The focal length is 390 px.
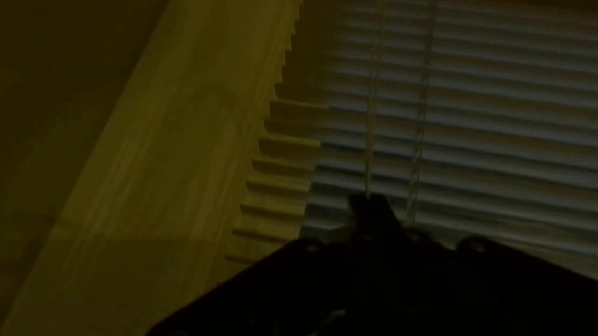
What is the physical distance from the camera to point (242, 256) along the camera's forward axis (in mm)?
270

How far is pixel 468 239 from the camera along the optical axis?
4.93 inches

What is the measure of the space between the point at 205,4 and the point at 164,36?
50 mm

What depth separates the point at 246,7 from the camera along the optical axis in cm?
34.3

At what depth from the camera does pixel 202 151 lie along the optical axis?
28.4 centimetres

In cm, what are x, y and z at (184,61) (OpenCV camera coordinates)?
(-9.2, -8.6, 31.6)

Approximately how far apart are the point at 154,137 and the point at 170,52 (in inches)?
2.97

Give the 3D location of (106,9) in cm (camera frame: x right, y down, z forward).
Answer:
(-17.7, -14.6, 36.3)

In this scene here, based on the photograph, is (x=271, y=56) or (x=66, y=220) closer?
(x=66, y=220)

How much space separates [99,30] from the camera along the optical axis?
352 mm

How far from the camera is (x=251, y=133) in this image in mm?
297

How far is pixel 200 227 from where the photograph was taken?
0.843ft

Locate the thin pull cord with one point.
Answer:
(373, 108)

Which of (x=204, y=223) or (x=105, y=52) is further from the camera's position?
(x=105, y=52)

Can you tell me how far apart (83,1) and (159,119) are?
0.551 ft

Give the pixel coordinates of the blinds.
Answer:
(499,113)

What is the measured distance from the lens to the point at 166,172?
0.902 ft

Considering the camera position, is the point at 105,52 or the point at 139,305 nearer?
the point at 139,305
